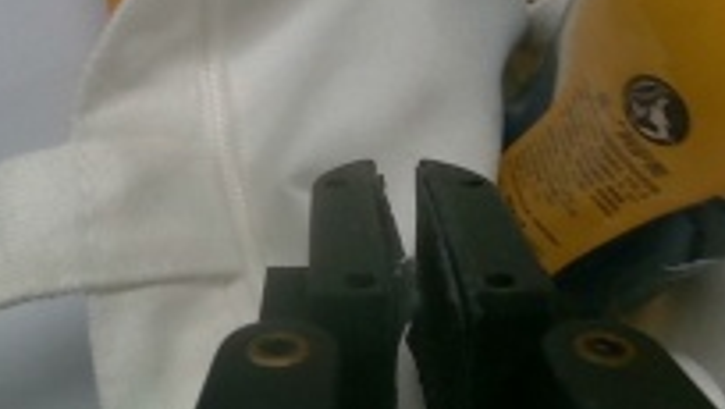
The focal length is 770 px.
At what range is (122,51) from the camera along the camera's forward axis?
0.375 feet

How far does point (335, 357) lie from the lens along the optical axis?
0.228 feet

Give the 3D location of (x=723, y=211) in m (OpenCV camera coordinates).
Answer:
(0.051, 0.001, 0.112)

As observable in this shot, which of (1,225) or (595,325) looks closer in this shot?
(595,325)

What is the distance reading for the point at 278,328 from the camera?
7.3cm

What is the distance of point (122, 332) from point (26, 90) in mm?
131

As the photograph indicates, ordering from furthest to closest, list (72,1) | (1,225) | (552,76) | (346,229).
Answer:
(72,1), (552,76), (1,225), (346,229)

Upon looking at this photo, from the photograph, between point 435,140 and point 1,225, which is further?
point 435,140

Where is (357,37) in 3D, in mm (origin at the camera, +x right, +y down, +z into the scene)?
(-1, -30, 136)

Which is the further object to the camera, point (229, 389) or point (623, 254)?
point (623, 254)

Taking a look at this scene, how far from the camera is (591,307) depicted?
16.3 cm

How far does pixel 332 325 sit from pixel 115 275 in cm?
3.9

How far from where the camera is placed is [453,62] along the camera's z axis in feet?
0.460

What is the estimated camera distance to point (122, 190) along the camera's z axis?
101 mm

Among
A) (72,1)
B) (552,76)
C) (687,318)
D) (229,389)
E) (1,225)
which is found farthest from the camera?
(72,1)

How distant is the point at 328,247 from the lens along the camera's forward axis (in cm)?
8.7

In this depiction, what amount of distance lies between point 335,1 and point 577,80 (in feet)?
0.149

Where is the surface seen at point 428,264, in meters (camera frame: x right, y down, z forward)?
(0.008, 0.007, 0.093)

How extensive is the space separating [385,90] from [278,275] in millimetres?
53

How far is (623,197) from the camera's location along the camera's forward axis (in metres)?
0.122

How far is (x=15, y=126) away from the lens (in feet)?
0.654
